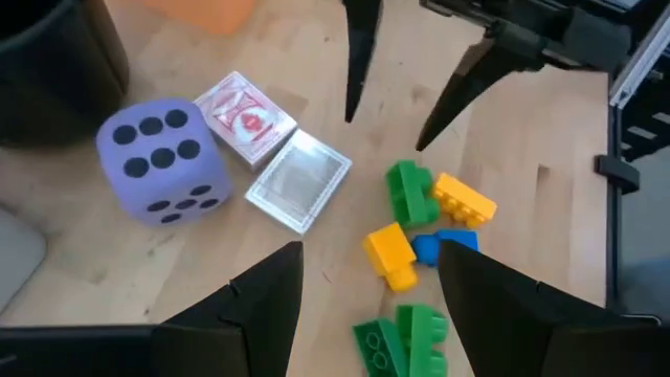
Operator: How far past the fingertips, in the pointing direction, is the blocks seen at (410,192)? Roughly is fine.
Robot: Approximately 8 in.
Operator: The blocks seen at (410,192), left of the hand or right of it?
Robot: Right.
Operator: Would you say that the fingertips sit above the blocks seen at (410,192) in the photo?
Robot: No.
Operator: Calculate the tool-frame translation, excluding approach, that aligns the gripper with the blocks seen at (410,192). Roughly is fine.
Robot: 2 in to the right, then 2 in down.
